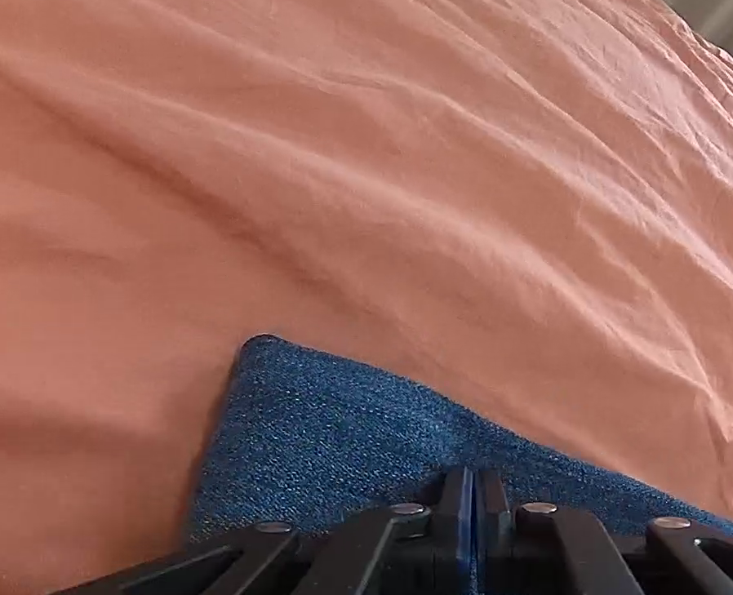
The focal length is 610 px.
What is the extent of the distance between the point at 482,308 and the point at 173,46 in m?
0.162

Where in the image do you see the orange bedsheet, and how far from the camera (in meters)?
[381, 117], 0.250 meters

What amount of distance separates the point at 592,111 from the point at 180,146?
24.5 cm

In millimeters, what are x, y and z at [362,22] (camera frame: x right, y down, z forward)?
(-7, -145, 299)

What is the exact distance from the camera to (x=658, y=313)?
0.776ft

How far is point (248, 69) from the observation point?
0.234 metres

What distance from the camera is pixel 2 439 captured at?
0.402ft

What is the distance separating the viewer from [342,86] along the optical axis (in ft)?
0.837

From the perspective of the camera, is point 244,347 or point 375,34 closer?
point 244,347

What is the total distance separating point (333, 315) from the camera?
0.187 m

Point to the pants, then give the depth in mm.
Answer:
(317, 429), 139 mm

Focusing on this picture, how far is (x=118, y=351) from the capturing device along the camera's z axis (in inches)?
5.81

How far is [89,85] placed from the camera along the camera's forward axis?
194 millimetres

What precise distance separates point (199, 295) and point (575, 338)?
0.430 ft

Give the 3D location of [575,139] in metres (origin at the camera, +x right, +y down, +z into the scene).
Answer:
(0.108, -0.085, 0.299)

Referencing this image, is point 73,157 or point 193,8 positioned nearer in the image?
point 73,157

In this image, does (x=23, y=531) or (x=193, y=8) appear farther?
(x=193, y=8)

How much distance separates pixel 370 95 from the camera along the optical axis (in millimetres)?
258
